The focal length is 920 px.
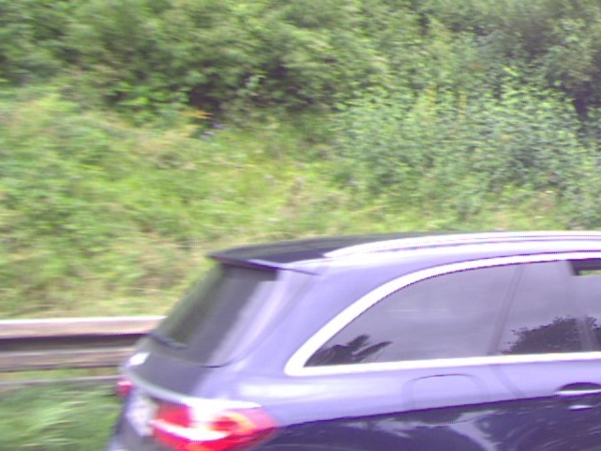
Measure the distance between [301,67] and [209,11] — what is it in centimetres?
116

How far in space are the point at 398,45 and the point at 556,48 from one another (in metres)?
2.15

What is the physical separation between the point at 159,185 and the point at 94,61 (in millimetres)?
1830

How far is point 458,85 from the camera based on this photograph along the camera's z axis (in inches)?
484

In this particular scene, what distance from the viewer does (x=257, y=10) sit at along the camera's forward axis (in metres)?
11.4

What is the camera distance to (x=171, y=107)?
1053 cm

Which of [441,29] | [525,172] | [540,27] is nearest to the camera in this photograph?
[525,172]

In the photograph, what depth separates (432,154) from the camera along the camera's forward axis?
35.3 ft

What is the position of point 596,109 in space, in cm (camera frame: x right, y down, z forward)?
(406, -157, 1234)

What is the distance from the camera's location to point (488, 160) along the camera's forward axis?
1098 cm

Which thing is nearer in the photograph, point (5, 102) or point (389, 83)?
point (5, 102)

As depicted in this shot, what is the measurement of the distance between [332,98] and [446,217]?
262 centimetres

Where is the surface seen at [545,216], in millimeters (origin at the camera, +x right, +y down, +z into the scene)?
(2778, -107, 10364)

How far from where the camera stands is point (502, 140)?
10944mm

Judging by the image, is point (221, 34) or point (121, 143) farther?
point (221, 34)

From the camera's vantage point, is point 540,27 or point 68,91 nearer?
point 68,91

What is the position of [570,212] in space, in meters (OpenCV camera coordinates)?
(3.15, -0.16, 10.57)

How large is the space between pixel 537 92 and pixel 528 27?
1421 millimetres

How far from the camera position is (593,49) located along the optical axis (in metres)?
12.2

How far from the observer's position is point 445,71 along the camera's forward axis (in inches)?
474

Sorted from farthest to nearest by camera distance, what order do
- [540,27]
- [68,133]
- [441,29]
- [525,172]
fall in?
[540,27]
[441,29]
[525,172]
[68,133]

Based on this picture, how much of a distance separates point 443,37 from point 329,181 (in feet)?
12.5

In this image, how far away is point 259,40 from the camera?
466 inches
